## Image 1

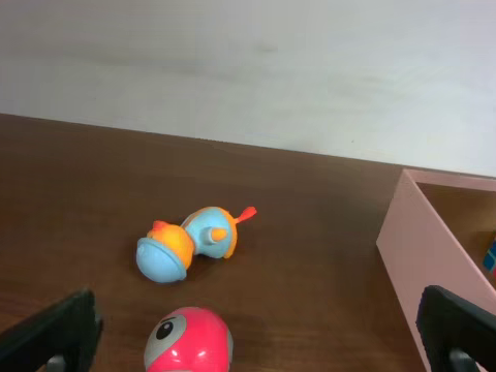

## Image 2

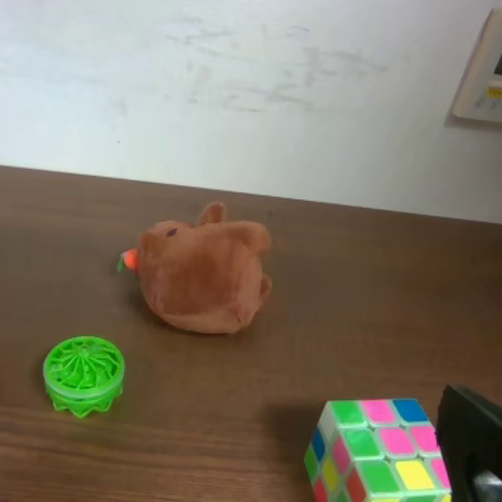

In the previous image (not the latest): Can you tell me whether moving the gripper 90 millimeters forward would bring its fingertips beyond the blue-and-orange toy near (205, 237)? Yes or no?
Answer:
No.
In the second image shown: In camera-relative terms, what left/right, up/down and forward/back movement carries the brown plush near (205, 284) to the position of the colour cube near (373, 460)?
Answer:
Right: 80 millimeters, then down: 79 millimeters, then back: 117 millimeters.
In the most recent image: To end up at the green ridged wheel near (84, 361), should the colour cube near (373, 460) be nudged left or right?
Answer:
Left.
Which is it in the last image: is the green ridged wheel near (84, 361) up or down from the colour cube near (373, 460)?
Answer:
Up.
